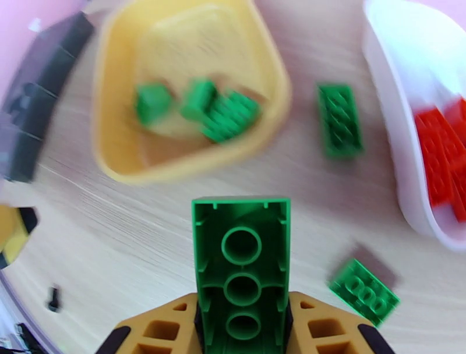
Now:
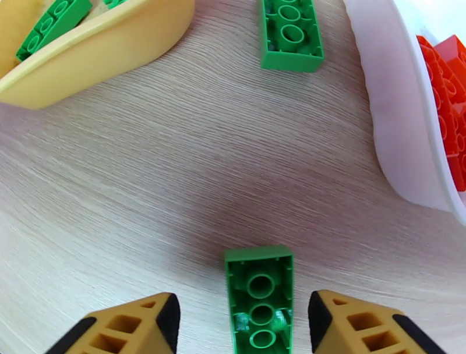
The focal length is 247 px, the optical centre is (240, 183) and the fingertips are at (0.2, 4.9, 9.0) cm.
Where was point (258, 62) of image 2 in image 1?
[321, 152]
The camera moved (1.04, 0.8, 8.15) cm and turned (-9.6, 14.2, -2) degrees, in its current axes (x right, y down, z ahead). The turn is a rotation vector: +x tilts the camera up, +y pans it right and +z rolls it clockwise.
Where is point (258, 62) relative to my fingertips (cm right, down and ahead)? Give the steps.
Same point in image 1: (321, 152)
Lens distortion: too large to triangulate
Depth by eye ≈ 12.9 cm
Right of the camera ≈ 1.1 cm
Down from the camera ≈ -7.0 cm
From the fingertips = (right, down, depth) − fingertips = (1.1, -7.0, 12.9) − (0.2, 4.9, 9.0) = (0.9, -11.9, 3.9) cm
Between the fingers? no
